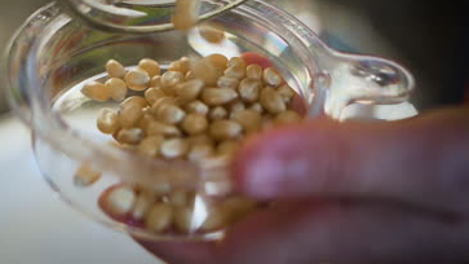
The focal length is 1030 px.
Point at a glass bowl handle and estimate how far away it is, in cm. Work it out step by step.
Position in the image: (361, 80)
Endpoints: (317, 79), (414, 84)
Span in pixels = sqrt((414 - 317)^2 + (84 - 79)^2) = 97 px
True span: about 2.3 cm
Distance from the camera = focal length * true span / span in pixels = 1030 * 2.3 / 97 = 24.4 cm
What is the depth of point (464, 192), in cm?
21.7
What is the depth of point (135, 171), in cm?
21.5
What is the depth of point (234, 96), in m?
0.250
